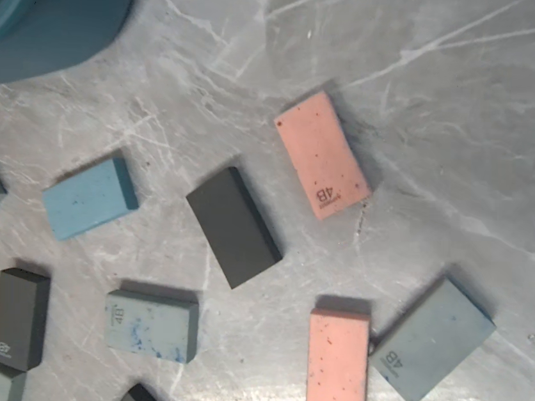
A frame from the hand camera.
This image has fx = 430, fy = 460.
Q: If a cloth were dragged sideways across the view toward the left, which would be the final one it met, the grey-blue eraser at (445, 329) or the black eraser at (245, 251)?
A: the black eraser
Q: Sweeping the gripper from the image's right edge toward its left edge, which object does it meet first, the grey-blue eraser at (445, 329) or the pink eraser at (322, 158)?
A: the grey-blue eraser
